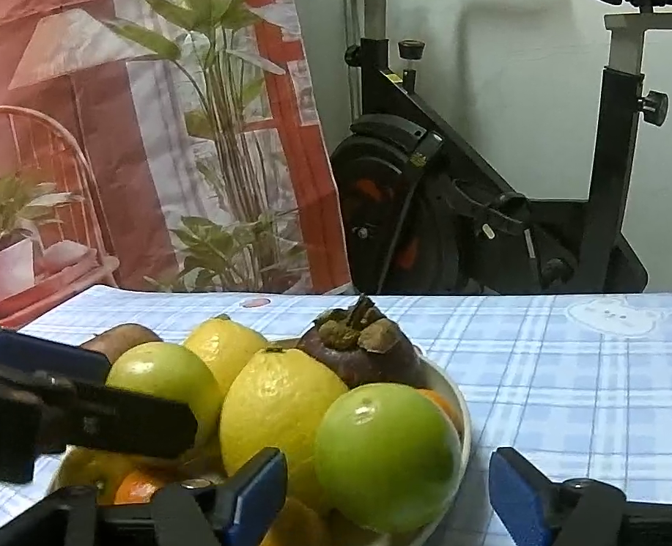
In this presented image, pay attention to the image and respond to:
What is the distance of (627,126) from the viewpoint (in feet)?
2.372

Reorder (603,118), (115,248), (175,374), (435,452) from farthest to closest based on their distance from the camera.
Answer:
(115,248) > (603,118) > (175,374) > (435,452)

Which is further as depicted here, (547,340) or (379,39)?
(379,39)

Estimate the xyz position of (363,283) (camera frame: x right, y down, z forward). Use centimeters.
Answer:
(6.8, 2.5, 134.8)

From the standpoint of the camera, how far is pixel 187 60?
0.964m

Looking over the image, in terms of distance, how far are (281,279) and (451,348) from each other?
85.2 cm

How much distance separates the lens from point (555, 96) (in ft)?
3.585

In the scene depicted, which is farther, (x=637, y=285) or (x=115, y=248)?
(x=115, y=248)

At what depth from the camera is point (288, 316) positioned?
1.359ft

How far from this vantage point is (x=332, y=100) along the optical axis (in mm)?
1455

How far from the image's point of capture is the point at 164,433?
6.00 inches

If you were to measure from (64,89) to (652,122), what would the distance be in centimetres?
95.4

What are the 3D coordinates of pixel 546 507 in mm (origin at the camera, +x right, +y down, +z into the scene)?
(36, 41, 85)

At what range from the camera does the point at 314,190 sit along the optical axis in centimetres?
116.3

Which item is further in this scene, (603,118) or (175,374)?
(603,118)

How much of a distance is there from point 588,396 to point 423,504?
135mm

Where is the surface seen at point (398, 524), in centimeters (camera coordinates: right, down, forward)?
(1.7, 7.3, 14.7)

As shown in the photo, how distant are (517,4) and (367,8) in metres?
0.337

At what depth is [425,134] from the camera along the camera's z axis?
3.521ft

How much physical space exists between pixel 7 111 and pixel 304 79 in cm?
60.0

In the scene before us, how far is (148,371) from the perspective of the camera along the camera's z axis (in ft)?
0.615

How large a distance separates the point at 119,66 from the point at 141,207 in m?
0.267

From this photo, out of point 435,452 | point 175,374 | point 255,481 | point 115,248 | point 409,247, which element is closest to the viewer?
point 255,481
